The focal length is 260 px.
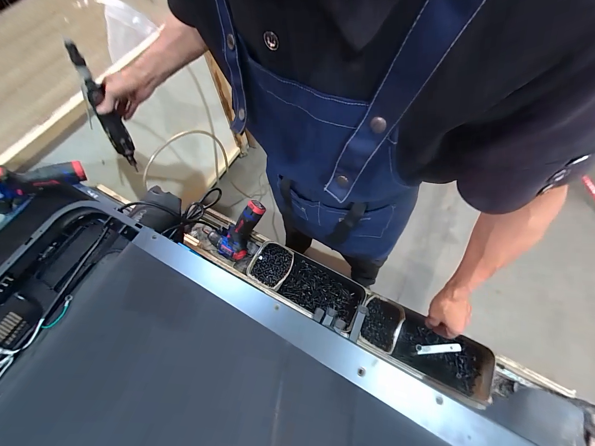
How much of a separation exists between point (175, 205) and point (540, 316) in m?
1.715

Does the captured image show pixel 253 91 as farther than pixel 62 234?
No

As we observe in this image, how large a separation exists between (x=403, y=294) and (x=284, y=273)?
2.753 feet

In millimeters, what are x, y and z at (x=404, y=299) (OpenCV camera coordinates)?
(537, 381, 1298)

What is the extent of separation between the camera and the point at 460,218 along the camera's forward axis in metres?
1.448

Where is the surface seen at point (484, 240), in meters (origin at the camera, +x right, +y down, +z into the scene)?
(0.288, 0.027, 0.400)

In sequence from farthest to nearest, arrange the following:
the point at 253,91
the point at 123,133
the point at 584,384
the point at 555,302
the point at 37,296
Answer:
the point at 555,302 > the point at 584,384 > the point at 123,133 > the point at 37,296 > the point at 253,91

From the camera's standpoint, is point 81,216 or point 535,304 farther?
point 535,304

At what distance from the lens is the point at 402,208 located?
0.512 meters

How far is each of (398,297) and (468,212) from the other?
0.620 m

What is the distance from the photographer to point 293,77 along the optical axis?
24.6cm

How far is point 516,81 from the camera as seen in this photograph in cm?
15.7

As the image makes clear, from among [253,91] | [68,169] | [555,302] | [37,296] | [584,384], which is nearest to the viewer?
[253,91]

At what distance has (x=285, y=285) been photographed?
0.728 metres

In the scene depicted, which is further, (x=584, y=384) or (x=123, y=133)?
(x=584, y=384)

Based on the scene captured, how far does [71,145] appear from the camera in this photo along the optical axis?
81.8 centimetres

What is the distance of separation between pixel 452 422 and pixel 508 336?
134.2cm

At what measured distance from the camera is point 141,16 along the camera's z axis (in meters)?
1.094

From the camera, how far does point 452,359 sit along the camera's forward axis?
65.8 cm

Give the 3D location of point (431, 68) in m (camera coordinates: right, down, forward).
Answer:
(0.087, -0.101, 0.170)

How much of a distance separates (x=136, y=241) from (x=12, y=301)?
0.255 meters

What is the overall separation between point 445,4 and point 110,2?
56.40 inches

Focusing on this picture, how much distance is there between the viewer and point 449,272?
4.548ft
